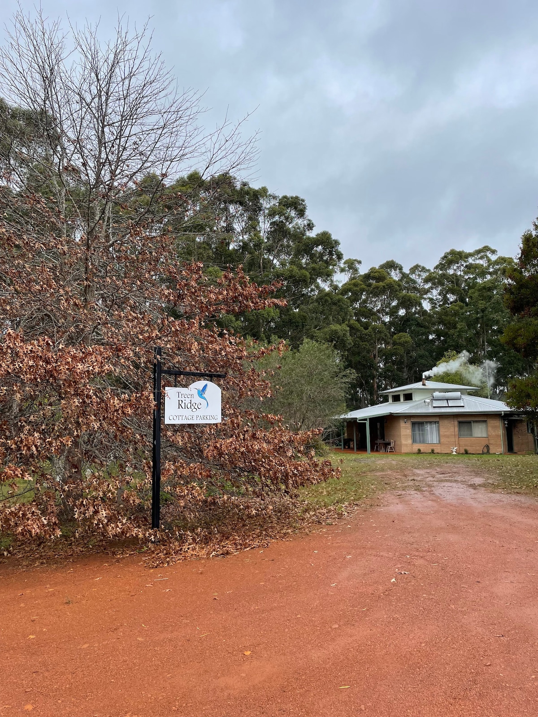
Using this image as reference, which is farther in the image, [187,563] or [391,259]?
[391,259]

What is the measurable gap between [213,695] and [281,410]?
1607 centimetres

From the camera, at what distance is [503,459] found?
19188 millimetres

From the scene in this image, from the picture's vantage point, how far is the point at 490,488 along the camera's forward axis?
1089 centimetres

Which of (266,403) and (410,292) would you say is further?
(410,292)

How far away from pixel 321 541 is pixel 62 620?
132 inches

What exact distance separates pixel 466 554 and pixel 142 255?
592 centimetres

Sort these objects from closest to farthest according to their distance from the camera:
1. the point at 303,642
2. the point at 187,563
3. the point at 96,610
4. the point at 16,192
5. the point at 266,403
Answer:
1. the point at 303,642
2. the point at 96,610
3. the point at 187,563
4. the point at 16,192
5. the point at 266,403

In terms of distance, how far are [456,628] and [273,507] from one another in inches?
183

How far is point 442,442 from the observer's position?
24109 mm

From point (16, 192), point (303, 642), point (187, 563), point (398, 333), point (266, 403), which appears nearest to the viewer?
point (303, 642)

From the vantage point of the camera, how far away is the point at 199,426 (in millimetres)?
6590

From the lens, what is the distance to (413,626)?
359 cm

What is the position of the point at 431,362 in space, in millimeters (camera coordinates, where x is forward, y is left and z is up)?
(43000, -14544, -380)

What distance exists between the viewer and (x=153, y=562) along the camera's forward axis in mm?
5449

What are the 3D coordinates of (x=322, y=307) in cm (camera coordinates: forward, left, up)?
(3228, -356, 344)

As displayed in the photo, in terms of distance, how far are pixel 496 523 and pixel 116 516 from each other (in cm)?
541

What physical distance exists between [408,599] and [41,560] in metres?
4.33

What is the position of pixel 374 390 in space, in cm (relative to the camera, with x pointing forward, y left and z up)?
(4219, -921, -281)

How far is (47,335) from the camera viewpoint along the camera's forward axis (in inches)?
246

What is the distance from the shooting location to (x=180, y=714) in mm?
2559

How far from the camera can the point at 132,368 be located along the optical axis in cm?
619

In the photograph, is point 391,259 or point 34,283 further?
point 391,259
